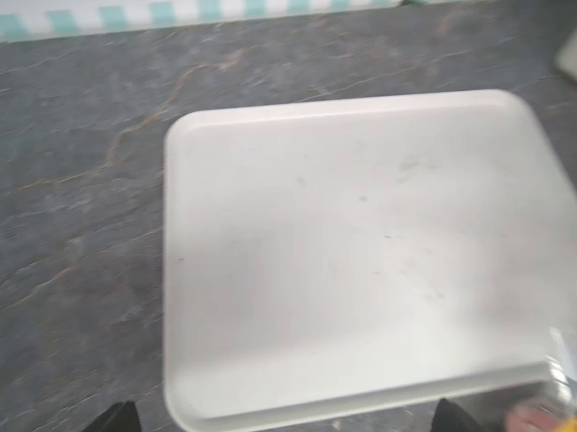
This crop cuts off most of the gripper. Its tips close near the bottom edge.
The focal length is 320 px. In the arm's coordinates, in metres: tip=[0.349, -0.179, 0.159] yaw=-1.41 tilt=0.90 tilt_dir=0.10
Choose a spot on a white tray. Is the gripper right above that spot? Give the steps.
White tray: at (383, 245)
Where the gripper would land: (268, 409)
Error right in the image ≈ 0.100 m
Error up in the image ≈ 0.123 m
Image right, in the arm's axes = (cos(yaw), sin(yaw)) = (cos(-1.41), sin(-1.41)) = (0.160, -0.987)
Image up, in the arm's axes = (-sin(yaw), cos(yaw)) = (0.987, 0.160)
Move = error right * image right + error up * image up = 0.100 * (0.160, -0.987) + 0.123 * (0.987, 0.160) = (0.137, -0.079) m
Goal = tip + move = (0.349, -0.179) + (0.137, -0.079) = (0.486, -0.258) m
Length of the move = sqrt(0.137^2 + (-0.079)^2) = 0.158 m
Lined up (within 0.02 m)? 0.158 >= 0.02, so no
